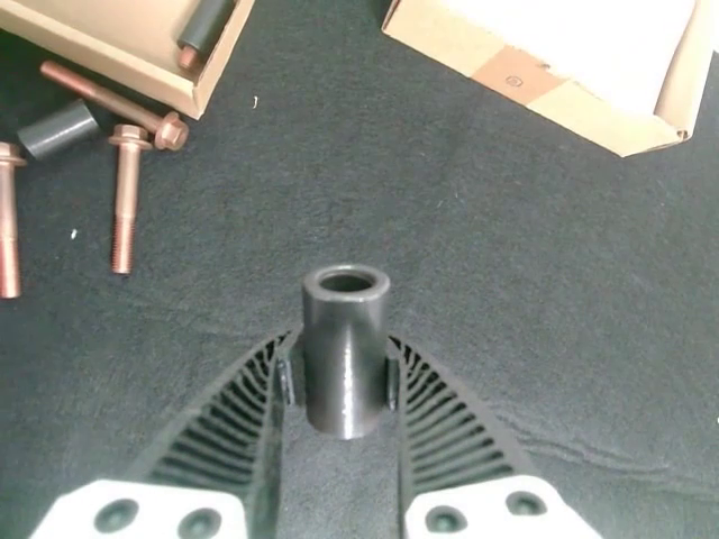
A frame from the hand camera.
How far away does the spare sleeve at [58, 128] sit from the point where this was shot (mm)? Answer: Looks like 244 millimeters.
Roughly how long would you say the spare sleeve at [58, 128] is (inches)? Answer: About 1.4 inches.
